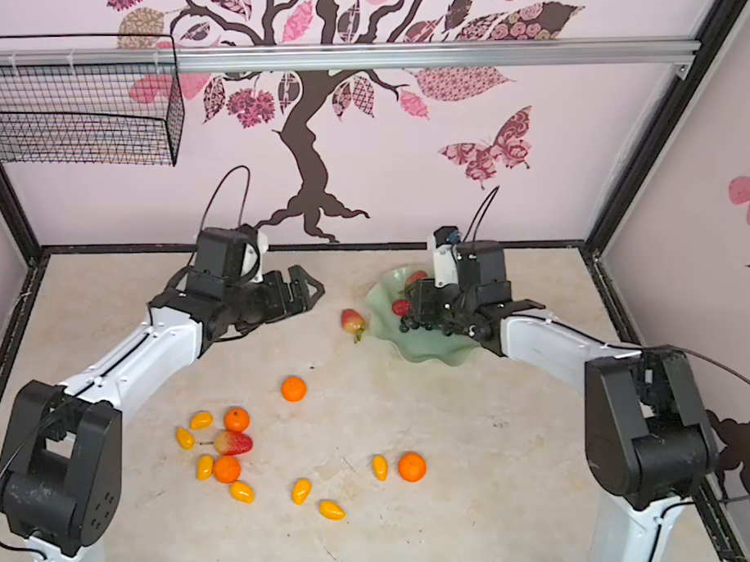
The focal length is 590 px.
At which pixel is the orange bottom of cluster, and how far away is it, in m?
(227, 469), 0.906 m
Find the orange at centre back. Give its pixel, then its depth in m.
(294, 388), 0.994 m
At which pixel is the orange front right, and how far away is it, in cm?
(411, 465), 91.3 cm
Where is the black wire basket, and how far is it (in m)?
(45, 101), 0.958 m
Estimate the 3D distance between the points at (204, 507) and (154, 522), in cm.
7.6
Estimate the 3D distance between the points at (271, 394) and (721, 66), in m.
0.887
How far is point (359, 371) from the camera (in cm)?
105.3
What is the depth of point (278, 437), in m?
0.966
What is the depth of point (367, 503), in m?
0.898
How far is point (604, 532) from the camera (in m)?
0.610
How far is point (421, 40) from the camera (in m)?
0.948
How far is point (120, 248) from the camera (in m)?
1.255
